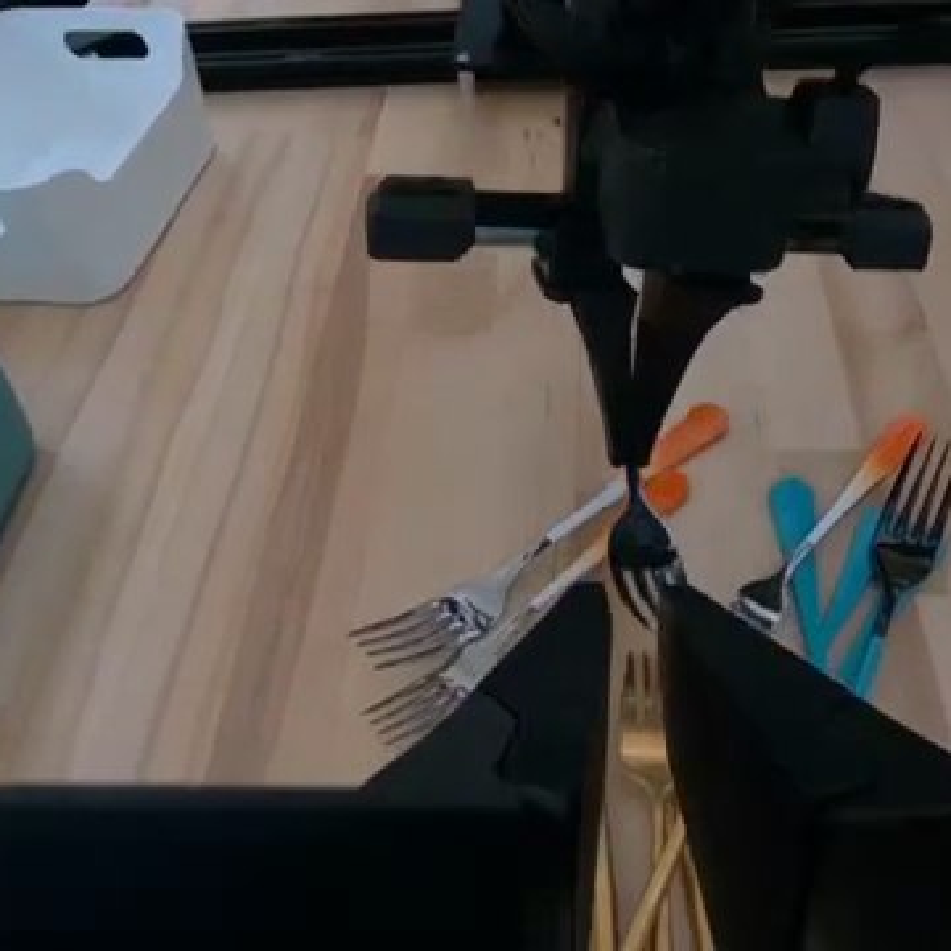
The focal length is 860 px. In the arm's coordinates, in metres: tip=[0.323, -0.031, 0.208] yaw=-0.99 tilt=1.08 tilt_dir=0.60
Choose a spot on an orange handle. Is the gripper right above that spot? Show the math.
Orange handle: at (704, 423)
Where the gripper would land: below the image
Gap right in the image ≈ 0.047 m
Gap up in the image ≈ 0.236 m
Image right, in the arm's axes = (cos(yaw), sin(yaw)) = (cos(-0.99), sin(-0.99)) = (0.549, -0.836)
Image up, in the arm's axes = (-sin(yaw), cos(yaw)) = (0.836, 0.549)
Move = gap right × image right + gap up × image up = 0.047 × (0.549, -0.836) + 0.236 × (0.836, 0.549) = (0.223, 0.090) m
New position = tip + move = (0.323, -0.031) + (0.223, 0.090) = (0.546, 0.059) m
Distance to move = √(0.223² + 0.090²) = 0.240 m
Lined up (within 0.02 m)? 0.240 ≥ 0.02, so no
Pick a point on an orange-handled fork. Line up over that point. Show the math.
Orange-handled fork: at (439, 624)
Where the gripper would land: below the image
Gap right in the image ≈ -0.071 m
Gap up in the image ≈ 0.133 m
Image right, in the arm's axes = (cos(yaw), sin(yaw)) = (cos(-0.99), sin(-0.99)) = (0.549, -0.836)
Image up, in the arm's axes = (-sin(yaw), cos(yaw)) = (0.836, 0.549)
Move = gap right × image right + gap up × image up = -0.071 × (0.549, -0.836) + 0.133 × (0.836, 0.549) = (0.072, 0.132) m
New position = tip + move = (0.323, -0.031) + (0.072, 0.132) = (0.395, 0.101) m
Distance to move = √(0.072² + 0.132²) = 0.150 m
Lined up before moving (within 0.02 m)? 0.150 ≥ 0.02, so no
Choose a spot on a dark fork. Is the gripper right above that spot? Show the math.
Dark fork: at (920, 492)
Where the gripper would land: below the image
Gap right in the image ≈ 0.140 m
Gap up in the image ≈ 0.193 m
Image right, in the arm's axes = (cos(yaw), sin(yaw)) = (cos(-0.99), sin(-0.99)) = (0.549, -0.836)
Image up, in the arm's axes = (-sin(yaw), cos(yaw)) = (0.836, 0.549)
Move = gap right × image right + gap up × image up = 0.140 × (0.549, -0.836) + 0.193 × (0.836, 0.549) = (0.238, -0.011) m
New position = tip + move = (0.323, -0.031) + (0.238, -0.011) = (0.561, -0.042) m
Distance to move = √(0.238² + (-0.011)²) = 0.238 m
Lined up (within 0.02 m)? 0.238 ≥ 0.02, so no
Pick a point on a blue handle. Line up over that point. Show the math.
Blue handle: at (791, 500)
Where the gripper would land: below the image
Gap right in the image ≈ 0.081 m
Gap up in the image ≈ 0.189 m
Image right, in the arm's axes = (cos(yaw), sin(yaw)) = (cos(-0.99), sin(-0.99)) = (0.549, -0.836)
Image up, in the arm's axes = (-sin(yaw), cos(yaw)) = (0.836, 0.549)
Move = gap right × image right + gap up × image up = 0.081 × (0.549, -0.836) + 0.189 × (0.836, 0.549) = (0.202, 0.036) m
New position = tip + move = (0.323, -0.031) + (0.202, 0.036) = (0.525, 0.005) m
Distance to move = √(0.202² + 0.036²) = 0.205 m
Lined up before moving (within 0.02 m)? 0.205 ≥ 0.02, so no
